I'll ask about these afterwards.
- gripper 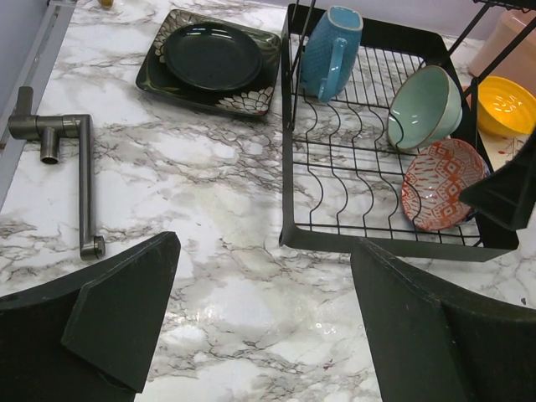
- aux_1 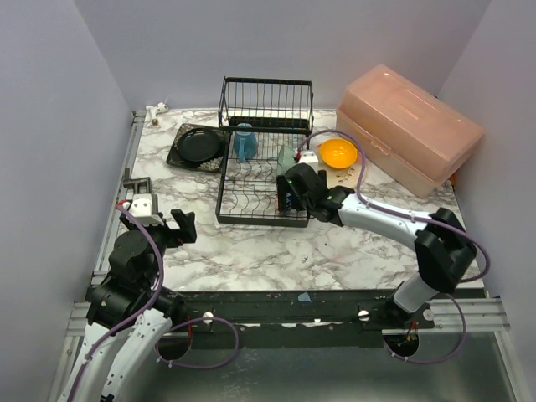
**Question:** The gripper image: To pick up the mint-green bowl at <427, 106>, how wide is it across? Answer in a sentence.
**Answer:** I'd say 0.116 m.

